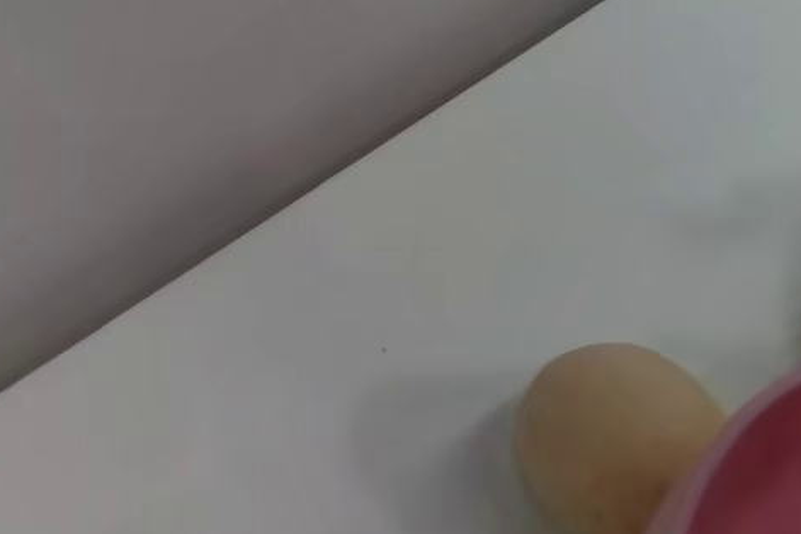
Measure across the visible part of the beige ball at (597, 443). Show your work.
Physical size ~ 5.7 cm
Edge pixels: (545, 515), (662, 356)
Size in the image = sqrt((662 - 545)**2 + (515 - 356)**2) = 197 px
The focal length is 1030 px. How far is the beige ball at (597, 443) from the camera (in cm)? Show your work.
Distance from the camera = focal length * physical size / size in the image = 1030 * 5.7 / 197 = 29.8 cm
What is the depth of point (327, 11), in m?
0.38
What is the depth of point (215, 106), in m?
0.38
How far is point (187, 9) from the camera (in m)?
0.34
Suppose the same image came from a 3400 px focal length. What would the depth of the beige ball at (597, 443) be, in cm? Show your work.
Distance from the camera = focal length * physical size / size in the image = 3400 * 5.7 / 197 = 98.4 cm
